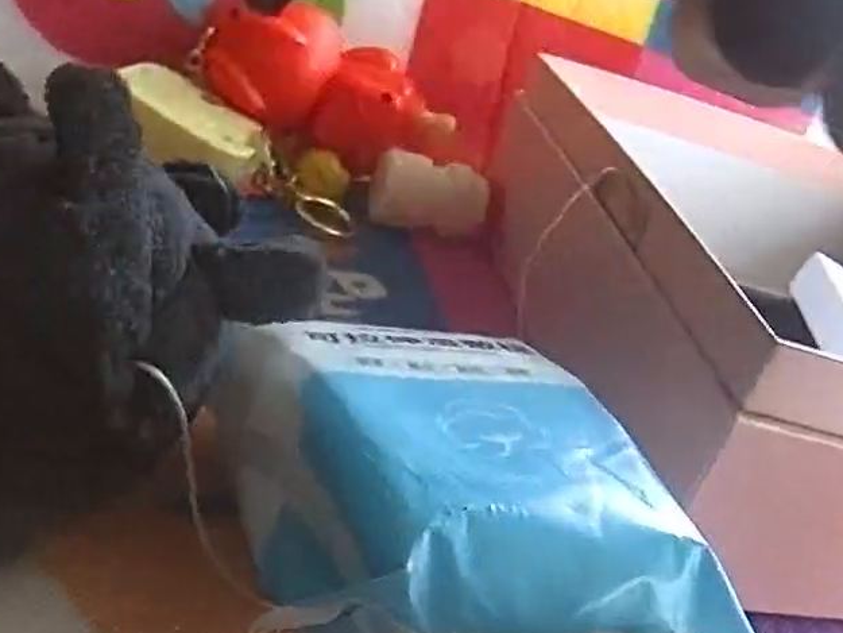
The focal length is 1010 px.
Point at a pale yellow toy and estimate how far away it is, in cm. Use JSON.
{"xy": [192, 114], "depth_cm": 32.4}
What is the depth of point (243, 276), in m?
0.182
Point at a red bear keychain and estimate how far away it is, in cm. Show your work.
Location: (318, 80)
Opposite edges: (212, 21), (428, 151)
Apparent size = sqrt((428 - 212)^2 + (151 - 21)^2) = 252 px
True size: about 8.9 cm
Depth = focal length * true size / apparent size = 1010 * 8.9 / 252 = 35.7 cm
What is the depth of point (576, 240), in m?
0.276
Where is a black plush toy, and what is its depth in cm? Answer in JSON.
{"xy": [34, 317], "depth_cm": 15.5}
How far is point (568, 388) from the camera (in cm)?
18.1
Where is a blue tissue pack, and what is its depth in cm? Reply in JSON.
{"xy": [479, 493], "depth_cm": 14.5}
